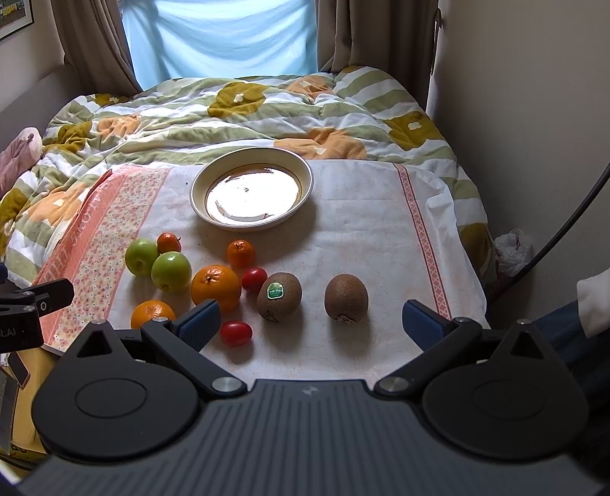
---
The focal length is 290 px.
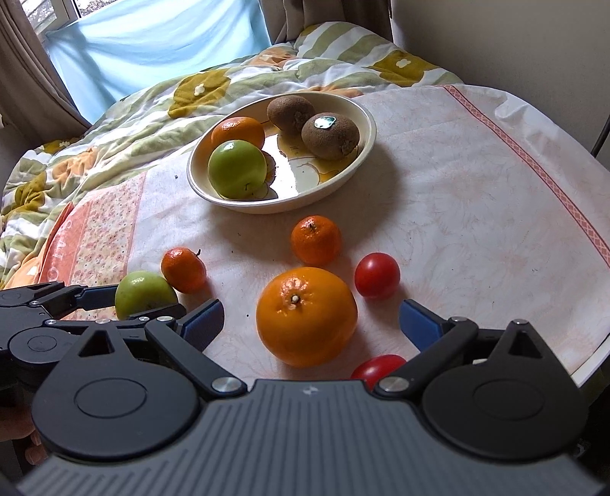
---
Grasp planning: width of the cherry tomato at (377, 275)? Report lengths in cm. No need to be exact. Roughly 3cm.
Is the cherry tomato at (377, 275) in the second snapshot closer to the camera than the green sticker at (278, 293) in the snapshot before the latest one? Yes.
